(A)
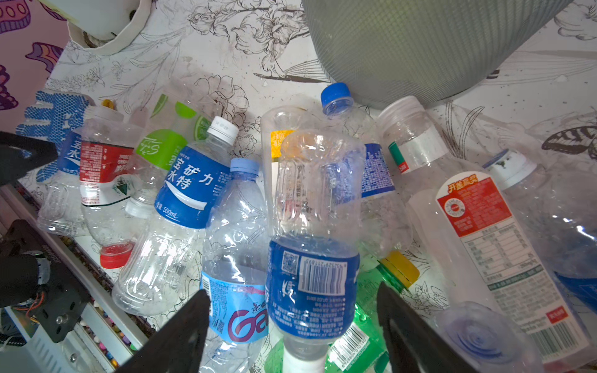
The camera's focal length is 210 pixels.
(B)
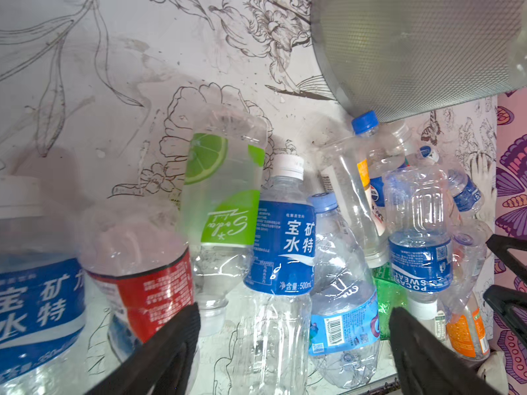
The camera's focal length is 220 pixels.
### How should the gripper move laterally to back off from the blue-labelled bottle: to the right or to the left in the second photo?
Left

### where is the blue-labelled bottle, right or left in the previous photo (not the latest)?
Left

